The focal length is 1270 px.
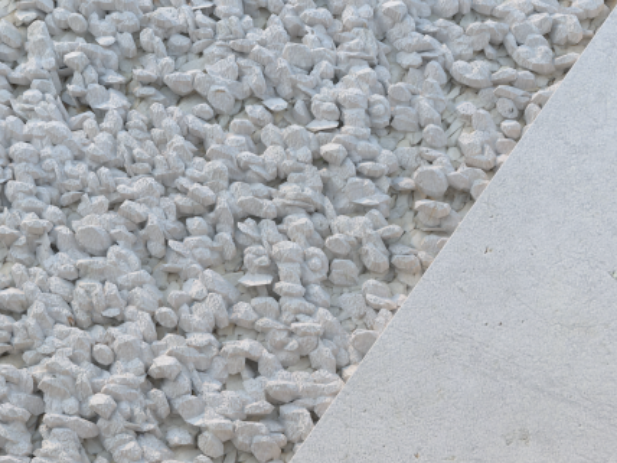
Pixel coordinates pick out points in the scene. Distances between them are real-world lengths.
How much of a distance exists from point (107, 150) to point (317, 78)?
401mm

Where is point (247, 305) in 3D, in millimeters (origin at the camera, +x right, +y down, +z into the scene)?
(-100, 119, 2088)

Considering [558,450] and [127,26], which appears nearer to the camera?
[558,450]

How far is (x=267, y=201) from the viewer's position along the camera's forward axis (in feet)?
7.17

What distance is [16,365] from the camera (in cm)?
202

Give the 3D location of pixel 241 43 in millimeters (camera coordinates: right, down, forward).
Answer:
(-122, -327, 2349)

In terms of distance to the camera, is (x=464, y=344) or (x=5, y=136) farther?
(x=5, y=136)

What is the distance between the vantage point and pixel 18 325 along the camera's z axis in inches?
79.5

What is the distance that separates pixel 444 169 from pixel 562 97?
0.83ft

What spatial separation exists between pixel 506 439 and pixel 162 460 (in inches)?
20.9

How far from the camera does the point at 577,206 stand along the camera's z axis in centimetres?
220

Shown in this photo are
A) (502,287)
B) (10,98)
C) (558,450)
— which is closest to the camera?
(558,450)

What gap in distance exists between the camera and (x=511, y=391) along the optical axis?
79.1 inches

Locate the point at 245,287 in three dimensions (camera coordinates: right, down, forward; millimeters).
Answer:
(-104, 93, 2132)

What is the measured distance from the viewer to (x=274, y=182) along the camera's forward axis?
7.37 ft

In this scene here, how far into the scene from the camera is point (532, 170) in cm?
223

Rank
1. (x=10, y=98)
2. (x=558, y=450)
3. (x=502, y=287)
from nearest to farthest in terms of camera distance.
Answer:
(x=558, y=450), (x=502, y=287), (x=10, y=98)

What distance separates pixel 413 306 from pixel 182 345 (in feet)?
1.23

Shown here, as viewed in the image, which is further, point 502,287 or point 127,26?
point 127,26

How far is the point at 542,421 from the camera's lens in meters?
1.99

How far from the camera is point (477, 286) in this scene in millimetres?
2105

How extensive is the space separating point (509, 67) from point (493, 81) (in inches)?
2.4

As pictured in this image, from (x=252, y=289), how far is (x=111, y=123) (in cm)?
39
